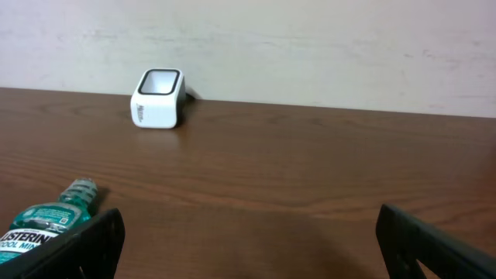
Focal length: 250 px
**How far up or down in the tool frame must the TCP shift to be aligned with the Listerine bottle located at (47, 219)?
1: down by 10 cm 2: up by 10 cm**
1

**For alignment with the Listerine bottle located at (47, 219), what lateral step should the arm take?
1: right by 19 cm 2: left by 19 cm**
2

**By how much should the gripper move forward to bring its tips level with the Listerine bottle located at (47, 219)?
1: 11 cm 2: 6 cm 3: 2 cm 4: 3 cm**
1

